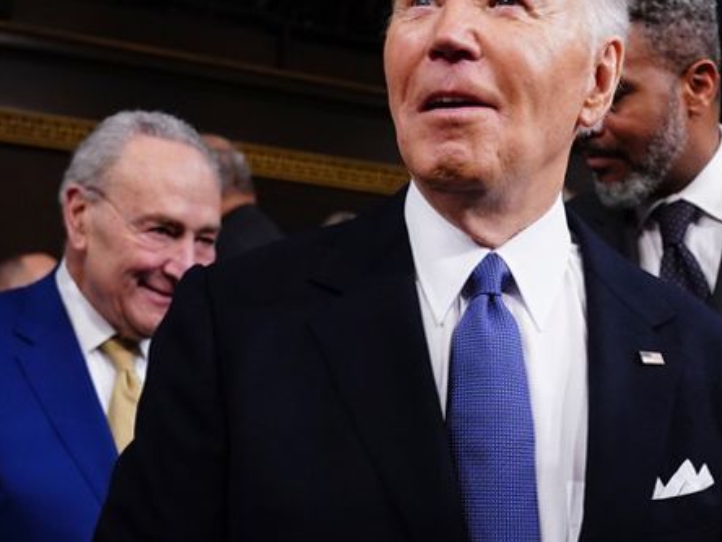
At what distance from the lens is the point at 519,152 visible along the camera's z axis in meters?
1.33

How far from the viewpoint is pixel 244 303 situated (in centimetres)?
131

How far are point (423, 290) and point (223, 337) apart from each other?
23 cm

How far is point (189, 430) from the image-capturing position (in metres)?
1.24

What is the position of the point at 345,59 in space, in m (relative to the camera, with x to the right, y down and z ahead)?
(-0.10, -1.51, 8.98)

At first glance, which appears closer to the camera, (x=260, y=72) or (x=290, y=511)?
(x=290, y=511)

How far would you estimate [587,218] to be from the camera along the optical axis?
2.17 m

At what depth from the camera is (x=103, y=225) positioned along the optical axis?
2267 millimetres

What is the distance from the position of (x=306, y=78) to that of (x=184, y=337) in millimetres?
7523

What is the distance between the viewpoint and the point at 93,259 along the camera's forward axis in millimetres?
2264

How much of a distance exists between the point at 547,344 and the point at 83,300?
1.14 m

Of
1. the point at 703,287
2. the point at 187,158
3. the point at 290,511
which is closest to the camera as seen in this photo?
the point at 290,511

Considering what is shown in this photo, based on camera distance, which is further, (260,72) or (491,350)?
(260,72)

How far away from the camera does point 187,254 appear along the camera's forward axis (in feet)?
7.44

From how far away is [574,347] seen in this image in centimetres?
137

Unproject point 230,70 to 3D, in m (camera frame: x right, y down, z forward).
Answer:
(-0.86, -1.33, 8.47)

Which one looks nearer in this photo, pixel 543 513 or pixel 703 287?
pixel 543 513

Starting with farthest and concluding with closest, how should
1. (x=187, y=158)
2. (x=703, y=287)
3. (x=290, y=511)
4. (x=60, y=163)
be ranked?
(x=60, y=163)
(x=187, y=158)
(x=703, y=287)
(x=290, y=511)

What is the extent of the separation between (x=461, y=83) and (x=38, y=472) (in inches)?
39.3

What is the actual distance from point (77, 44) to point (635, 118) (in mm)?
6631

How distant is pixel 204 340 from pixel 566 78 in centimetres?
49

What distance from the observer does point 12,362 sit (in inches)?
80.5

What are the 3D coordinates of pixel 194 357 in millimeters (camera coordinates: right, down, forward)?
(-166, 87, 1277)
